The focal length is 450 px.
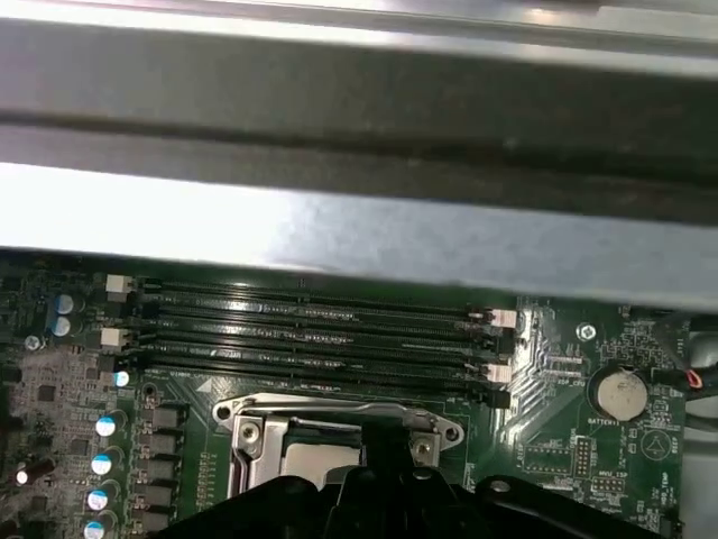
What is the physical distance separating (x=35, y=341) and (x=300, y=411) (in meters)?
0.113

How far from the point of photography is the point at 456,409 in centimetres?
18.2

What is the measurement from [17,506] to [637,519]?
0.254 m

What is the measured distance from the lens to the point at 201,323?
0.598 feet

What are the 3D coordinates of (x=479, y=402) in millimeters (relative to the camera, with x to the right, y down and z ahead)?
(50, 52, 181)

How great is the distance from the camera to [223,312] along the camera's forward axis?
0.598 feet

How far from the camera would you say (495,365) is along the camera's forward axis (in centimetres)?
17.6

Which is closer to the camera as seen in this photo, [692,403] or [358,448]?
[358,448]

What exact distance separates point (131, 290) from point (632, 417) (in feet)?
0.668

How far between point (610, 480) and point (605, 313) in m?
0.068

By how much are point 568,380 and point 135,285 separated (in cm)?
17.8

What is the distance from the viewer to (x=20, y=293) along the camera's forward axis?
7.26 inches

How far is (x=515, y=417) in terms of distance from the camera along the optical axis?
182 millimetres

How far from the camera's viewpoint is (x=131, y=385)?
18.3 cm

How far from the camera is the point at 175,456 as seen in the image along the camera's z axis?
0.591ft

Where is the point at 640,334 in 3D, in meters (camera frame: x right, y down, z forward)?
(0.118, 0.025, 0.183)

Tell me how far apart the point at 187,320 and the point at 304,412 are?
0.061 meters

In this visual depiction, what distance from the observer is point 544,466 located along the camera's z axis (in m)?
0.181

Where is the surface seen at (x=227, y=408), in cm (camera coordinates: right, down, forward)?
(-5.3, 5.5, 18.2)
